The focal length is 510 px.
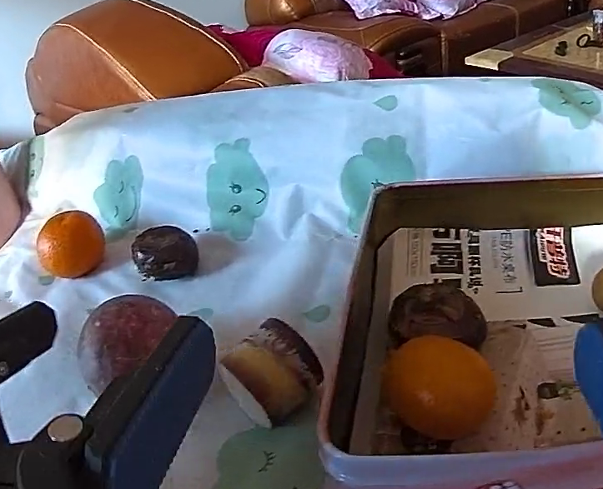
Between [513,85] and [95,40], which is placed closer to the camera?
[513,85]

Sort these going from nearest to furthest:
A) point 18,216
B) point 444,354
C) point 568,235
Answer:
point 444,354, point 568,235, point 18,216

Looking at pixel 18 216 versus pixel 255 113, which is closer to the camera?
pixel 255 113

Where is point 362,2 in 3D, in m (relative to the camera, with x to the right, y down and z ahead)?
(0.257, -1.121, 2.177)

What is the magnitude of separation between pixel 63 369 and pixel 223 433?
0.101 meters

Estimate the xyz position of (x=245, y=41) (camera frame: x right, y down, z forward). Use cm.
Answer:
(-17.6, -58.0, 139.9)

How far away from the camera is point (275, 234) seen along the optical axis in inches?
11.94

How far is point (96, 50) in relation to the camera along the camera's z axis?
1.149m

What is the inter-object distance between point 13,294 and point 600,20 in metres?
1.950

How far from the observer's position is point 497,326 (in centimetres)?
21.5

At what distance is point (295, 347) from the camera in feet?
0.634

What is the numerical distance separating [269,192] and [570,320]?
0.620 feet

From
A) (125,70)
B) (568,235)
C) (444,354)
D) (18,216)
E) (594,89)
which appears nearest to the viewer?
(444,354)

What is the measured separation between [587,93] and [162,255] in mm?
270

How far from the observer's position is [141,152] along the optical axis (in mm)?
349

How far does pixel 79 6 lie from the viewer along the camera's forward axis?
6.608ft

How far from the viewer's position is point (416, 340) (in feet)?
0.587

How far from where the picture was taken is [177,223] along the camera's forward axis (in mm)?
335

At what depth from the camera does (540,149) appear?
0.255 metres

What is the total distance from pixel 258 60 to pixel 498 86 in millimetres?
1190

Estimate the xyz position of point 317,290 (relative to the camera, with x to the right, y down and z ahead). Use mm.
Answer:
(8, 23, 260)

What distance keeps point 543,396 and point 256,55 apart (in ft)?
4.426

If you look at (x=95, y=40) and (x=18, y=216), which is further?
(x=95, y=40)
